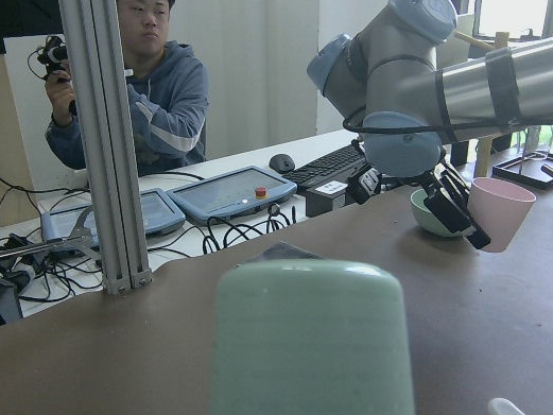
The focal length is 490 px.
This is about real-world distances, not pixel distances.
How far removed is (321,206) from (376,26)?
0.622 meters

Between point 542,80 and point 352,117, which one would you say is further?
point 352,117

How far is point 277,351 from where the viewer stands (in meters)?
0.103

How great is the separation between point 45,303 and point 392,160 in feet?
2.219

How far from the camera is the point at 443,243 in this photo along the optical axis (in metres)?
0.881

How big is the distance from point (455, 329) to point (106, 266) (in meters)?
0.491

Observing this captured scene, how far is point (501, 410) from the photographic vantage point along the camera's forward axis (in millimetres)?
337

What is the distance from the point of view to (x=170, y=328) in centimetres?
66.6

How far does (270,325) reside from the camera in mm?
105

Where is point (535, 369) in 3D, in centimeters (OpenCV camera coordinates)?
(30.8, 19.3, 59.4)

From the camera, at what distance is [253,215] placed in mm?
1208

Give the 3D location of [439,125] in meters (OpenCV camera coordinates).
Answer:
(0.179, -0.090, 0.541)

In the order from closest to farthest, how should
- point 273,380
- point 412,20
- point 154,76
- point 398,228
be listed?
point 273,380, point 412,20, point 398,228, point 154,76

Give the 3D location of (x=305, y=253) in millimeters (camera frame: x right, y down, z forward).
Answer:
(48, 76, 828)

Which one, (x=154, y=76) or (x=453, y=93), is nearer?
(x=453, y=93)

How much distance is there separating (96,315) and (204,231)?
47.2 centimetres

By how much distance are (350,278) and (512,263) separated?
2.645 feet

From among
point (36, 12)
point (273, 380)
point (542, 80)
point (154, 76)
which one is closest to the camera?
point (273, 380)

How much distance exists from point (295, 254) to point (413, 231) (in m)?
0.247

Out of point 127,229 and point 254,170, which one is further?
point 254,170

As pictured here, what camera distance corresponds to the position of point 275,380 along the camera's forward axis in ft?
0.332

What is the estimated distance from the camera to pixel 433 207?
637 millimetres

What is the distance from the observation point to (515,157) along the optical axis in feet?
4.282
